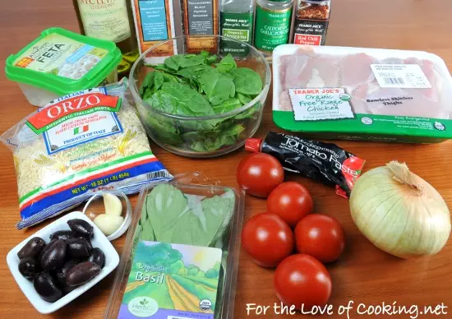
Query: Okay, and how long is the feta container lid @ (x=63, y=62)?
Result: 5.6 inches or so.
Query: Okay, and how long is the tomato paste tube @ (x=311, y=159)?
Result: 5.2 inches or so.
Query: How far is the feta container lid @ (x=63, y=62) to the red tomato @ (x=302, y=282)?
Result: About 15.9 inches.
Query: how wide would u say the bowl of fresh spinach @ (x=200, y=94) is
Result: About 6.2 inches.
